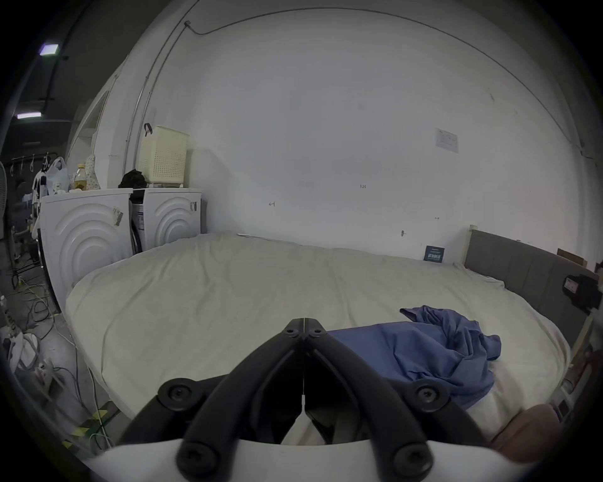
In camera coordinates, the point at (160, 325) has a depth of 0.31 m.
The camera is separated from the point at (243, 219) by 1.39 m.
The point at (186, 337) has a depth from the camera of 0.30 m.
From where the picture was taken, the point at (203, 197) is about 1.43 m away.
In the real scene, the point at (396, 126) and the point at (186, 337) are separated by 1.58 m, point to point.
The point at (227, 181) lies at roughly 1.35 m from the camera.
The estimated depth of the point at (250, 185) from the camera is 1.32 m.
Going straight from the point at (203, 197) to the point at (227, 181) covers 0.30 m.
